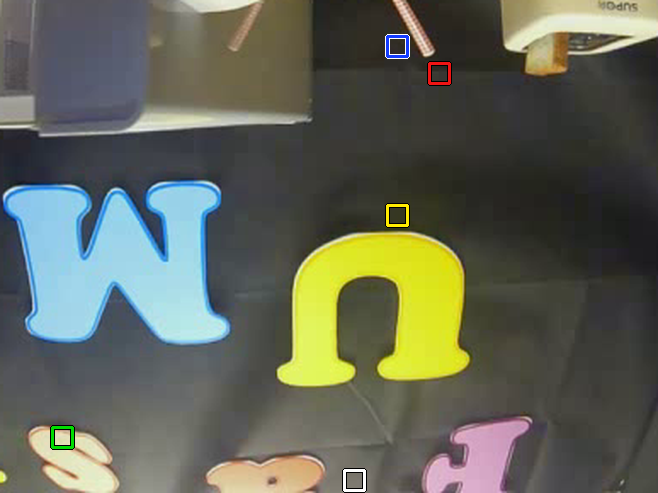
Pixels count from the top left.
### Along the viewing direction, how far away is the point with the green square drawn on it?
97.3 centimeters

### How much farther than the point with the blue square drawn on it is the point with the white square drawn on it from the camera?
32.0 centimeters

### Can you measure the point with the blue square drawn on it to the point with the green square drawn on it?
102.8 centimeters

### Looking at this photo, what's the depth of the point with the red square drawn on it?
75.3 centimeters

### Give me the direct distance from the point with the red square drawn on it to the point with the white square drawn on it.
89.8 centimeters

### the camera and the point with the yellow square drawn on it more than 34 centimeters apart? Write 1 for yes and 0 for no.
1

